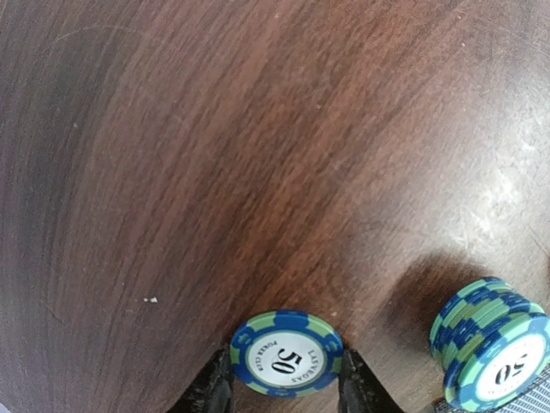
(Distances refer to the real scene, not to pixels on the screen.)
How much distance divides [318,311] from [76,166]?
9.4cm

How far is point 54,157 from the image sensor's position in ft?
0.260

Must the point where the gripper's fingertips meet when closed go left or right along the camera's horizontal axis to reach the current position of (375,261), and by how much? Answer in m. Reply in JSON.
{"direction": "right", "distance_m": 0.027}

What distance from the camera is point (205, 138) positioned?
7.7cm

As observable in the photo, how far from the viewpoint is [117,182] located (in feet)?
0.265

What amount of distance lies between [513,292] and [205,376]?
0.099 metres

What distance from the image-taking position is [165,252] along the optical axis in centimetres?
8.6

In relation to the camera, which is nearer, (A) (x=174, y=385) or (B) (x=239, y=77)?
(B) (x=239, y=77)

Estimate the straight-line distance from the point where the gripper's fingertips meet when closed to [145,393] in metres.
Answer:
0.071

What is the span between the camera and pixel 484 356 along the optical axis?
6.1cm

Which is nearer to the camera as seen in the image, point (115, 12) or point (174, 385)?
point (115, 12)

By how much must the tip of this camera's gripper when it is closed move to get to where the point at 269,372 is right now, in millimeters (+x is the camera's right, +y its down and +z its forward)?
(-6, 2, -2)

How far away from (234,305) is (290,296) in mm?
18

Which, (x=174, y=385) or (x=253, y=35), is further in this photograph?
(x=174, y=385)

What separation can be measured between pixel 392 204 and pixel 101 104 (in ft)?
0.308

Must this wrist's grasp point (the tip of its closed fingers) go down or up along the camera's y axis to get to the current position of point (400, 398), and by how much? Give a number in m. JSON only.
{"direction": "down", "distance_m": 0.025}

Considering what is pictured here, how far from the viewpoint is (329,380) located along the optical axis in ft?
0.301

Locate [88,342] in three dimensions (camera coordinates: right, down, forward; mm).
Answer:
(-86, 56, 99)

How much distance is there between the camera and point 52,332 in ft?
0.329

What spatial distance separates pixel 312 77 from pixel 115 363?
0.438 feet

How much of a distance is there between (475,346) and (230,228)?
7.9cm

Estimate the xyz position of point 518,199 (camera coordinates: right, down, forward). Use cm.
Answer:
(8.1, -0.5, 7.6)

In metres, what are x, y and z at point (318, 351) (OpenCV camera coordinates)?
(0.012, 0.045, 0.089)

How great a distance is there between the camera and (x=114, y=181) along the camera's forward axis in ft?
0.265

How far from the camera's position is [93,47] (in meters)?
0.069
